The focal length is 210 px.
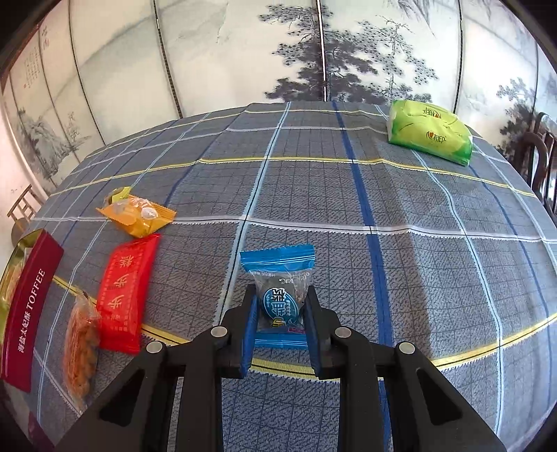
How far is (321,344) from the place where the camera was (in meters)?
0.075

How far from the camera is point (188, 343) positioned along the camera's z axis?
0.243ft

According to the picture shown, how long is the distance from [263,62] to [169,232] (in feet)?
1.870

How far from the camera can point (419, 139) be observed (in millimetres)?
227

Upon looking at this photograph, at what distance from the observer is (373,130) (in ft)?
0.957

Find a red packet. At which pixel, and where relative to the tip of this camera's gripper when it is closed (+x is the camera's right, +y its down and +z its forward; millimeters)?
[125,289], offset (-122, 5, 4)

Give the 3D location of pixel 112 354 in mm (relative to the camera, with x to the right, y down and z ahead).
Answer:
(-128, 91, 107)

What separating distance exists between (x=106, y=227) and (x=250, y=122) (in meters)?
0.298

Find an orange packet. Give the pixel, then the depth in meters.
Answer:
(138,216), 0.162 meters

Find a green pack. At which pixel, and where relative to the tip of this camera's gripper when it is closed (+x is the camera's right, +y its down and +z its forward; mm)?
(430, 132), offset (204, -177, 83)

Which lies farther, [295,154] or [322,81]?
[322,81]

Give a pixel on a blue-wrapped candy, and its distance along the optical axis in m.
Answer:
(280, 278), 0.113 m

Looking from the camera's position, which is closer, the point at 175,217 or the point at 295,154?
the point at 175,217

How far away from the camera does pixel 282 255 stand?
0.119m

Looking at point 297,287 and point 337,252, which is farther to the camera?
point 337,252

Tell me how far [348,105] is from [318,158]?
26.7 centimetres

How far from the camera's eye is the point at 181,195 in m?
0.220

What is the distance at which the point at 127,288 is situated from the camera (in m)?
0.133

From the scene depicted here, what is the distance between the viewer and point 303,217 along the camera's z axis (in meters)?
0.178

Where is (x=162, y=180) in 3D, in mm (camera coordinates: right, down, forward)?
(-159, -76, 255)

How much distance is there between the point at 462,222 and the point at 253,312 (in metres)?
0.208
